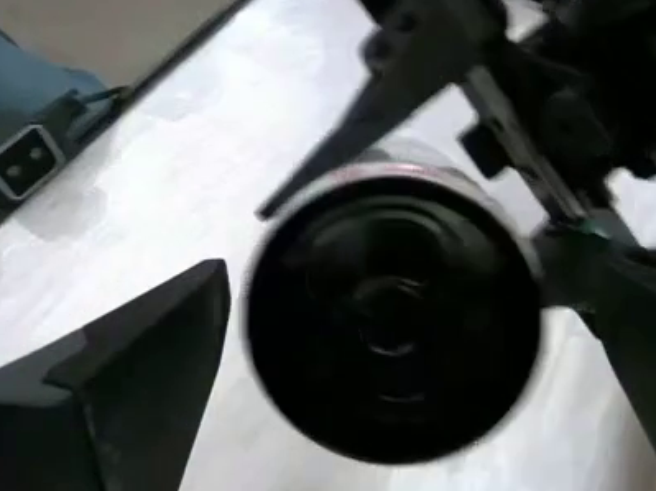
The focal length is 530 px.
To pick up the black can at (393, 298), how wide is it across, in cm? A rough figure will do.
That'd be about 5 cm.
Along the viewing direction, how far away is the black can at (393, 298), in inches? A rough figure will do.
Approximately 4 in.
